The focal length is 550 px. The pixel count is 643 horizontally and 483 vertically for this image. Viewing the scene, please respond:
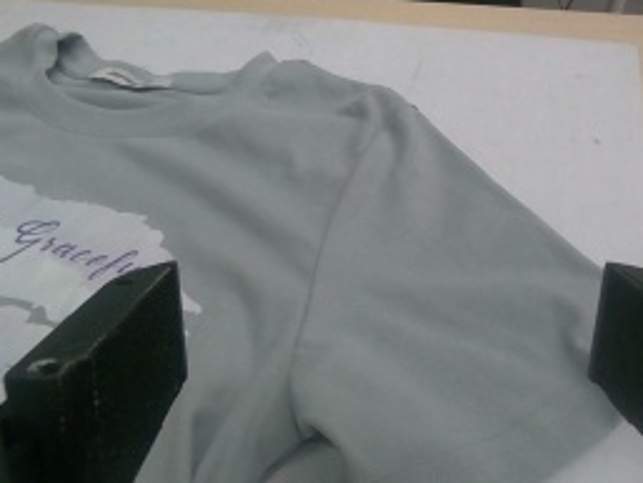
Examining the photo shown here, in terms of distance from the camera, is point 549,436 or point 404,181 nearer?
point 549,436

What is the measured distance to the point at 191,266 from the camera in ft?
0.753

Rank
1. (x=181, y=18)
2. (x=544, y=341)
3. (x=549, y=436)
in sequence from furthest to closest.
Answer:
(x=181, y=18)
(x=544, y=341)
(x=549, y=436)

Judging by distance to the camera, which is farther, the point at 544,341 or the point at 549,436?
the point at 544,341

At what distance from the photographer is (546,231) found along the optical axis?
0.742 ft

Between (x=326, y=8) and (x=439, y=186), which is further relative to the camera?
(x=326, y=8)

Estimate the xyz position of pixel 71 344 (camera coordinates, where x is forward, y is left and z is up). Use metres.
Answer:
(0.072, 0.033, -0.014)

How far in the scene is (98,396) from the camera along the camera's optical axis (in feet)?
0.232

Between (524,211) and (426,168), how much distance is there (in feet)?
0.168

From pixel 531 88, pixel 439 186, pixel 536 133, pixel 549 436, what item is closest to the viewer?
pixel 549 436

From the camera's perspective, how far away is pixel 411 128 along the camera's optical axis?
286mm

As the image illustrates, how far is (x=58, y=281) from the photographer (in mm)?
229

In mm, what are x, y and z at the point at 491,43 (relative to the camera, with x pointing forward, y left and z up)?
(347, -109, 126)

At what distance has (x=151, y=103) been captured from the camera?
31.9cm

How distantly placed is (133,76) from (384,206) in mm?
199

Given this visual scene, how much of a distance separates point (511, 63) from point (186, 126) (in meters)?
0.196

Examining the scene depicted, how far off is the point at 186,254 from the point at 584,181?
0.599ft

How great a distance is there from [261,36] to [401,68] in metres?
0.108

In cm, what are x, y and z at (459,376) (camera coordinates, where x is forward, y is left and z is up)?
(18.2, -4.7, -4.6)

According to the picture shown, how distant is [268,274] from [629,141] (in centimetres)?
19.0

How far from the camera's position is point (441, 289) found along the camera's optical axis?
0.209 m

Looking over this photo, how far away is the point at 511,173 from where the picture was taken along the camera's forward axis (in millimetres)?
256

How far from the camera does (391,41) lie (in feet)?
1.187
